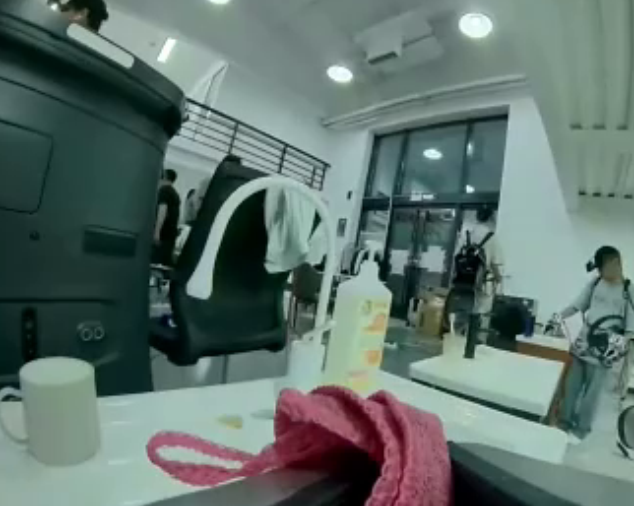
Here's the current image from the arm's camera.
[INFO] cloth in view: YES
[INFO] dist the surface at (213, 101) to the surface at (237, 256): 570 centimetres
